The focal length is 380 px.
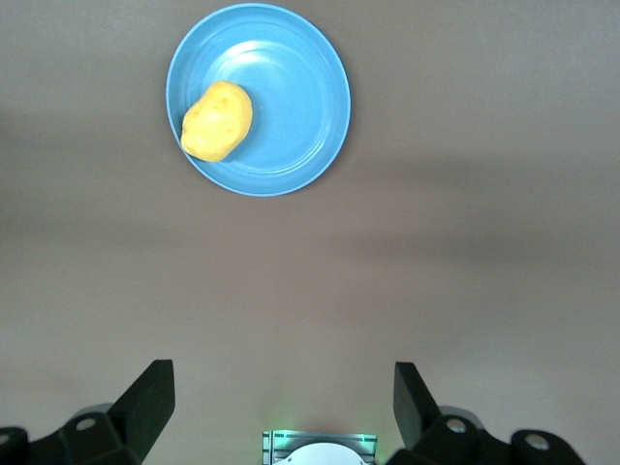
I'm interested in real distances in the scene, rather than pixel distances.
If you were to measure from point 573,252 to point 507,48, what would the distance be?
0.277m

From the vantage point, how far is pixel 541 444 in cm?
9.3

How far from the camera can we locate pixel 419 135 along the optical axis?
436 mm

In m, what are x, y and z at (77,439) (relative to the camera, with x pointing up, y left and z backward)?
(-0.055, 0.062, -0.099)

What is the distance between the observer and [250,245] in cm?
49.2

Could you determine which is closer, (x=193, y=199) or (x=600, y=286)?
(x=193, y=199)

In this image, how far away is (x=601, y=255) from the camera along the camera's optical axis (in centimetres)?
49.3

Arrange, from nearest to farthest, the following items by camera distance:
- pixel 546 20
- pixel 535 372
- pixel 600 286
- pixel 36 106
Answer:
pixel 546 20 < pixel 36 106 < pixel 600 286 < pixel 535 372

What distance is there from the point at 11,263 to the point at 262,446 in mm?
477

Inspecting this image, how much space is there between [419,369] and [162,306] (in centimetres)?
39.3

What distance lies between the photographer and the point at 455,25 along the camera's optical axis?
393mm

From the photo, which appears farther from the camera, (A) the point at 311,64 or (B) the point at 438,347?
(B) the point at 438,347

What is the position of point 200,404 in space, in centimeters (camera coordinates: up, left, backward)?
(-27.5, 18.1, -60.2)

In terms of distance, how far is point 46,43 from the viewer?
0.403 meters

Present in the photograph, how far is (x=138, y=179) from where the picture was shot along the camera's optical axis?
1.509ft

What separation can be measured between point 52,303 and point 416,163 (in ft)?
1.752

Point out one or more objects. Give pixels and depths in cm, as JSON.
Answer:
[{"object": "potato", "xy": [216, 120], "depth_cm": 38.7}, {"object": "plate", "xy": [300, 97], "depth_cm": 42.0}]

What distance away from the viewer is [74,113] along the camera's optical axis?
0.431m
